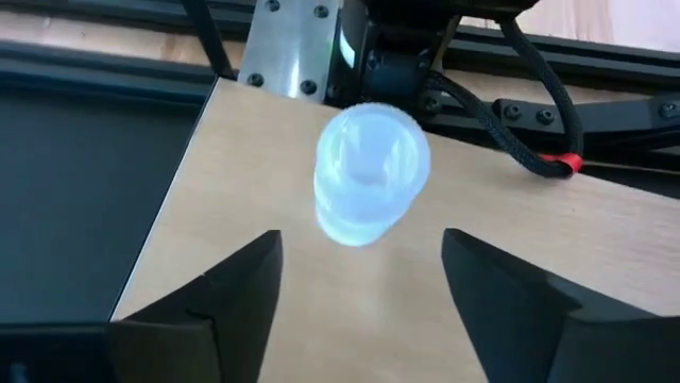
[request] Work out how far the surface at (326, 311) is from the camera's viewpoint. Roughly is fine.
[reply] roughly 6 inches
[request] Tell me the distance from the viewpoint to the surface at (279, 343). Roughly is fine.
[reply] roughly 5 inches
[request] How far away from the viewer does the surface at (482, 92) sit? Roughly is fine.
[reply] roughly 9 inches
[request] Find the distance between the surface at (248, 340) and the camera. Roughly is fine.
[reply] roughly 3 inches
[request] Compute the depth of the surface at (159, 151) in camera coordinates. Roughly is fine.
[reply] roughly 8 inches
[request] At what distance from the camera does the surface at (60, 143) appear? Roughly is fine.
[reply] roughly 8 inches
